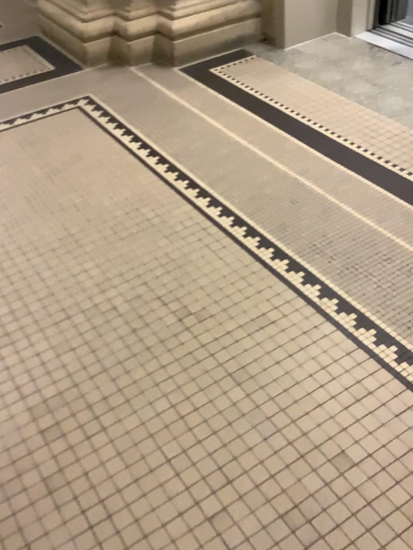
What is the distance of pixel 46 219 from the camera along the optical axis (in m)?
2.31

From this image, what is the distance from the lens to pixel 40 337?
6.00 feet

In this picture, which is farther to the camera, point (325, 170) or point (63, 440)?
point (325, 170)

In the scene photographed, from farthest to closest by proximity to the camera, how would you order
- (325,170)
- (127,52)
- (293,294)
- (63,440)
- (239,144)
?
1. (127,52)
2. (239,144)
3. (325,170)
4. (293,294)
5. (63,440)

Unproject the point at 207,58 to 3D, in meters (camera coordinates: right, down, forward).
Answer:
(0.01, -1.19, 3.38)

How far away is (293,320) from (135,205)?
2.76 feet

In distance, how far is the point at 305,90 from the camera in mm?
3010

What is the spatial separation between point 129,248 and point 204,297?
37 cm

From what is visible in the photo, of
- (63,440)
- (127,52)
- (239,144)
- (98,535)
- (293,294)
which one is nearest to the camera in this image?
(98,535)

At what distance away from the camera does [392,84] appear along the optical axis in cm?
298

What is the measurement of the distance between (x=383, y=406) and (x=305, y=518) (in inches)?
14.5

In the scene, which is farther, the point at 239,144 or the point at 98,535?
the point at 239,144

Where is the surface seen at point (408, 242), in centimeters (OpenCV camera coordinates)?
(67, -11, 203)

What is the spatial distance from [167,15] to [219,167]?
1.27 meters

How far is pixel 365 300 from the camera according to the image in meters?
1.83

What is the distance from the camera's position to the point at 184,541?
1312 mm

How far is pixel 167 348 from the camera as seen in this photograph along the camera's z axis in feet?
5.74

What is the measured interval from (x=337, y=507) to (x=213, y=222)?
44.7 inches

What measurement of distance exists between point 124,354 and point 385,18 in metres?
3.13

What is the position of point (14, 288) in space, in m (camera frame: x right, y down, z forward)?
(-0.62, 0.04, 2.01)

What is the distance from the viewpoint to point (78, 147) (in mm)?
2723

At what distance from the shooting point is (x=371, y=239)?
2054 millimetres

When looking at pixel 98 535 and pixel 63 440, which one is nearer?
pixel 98 535
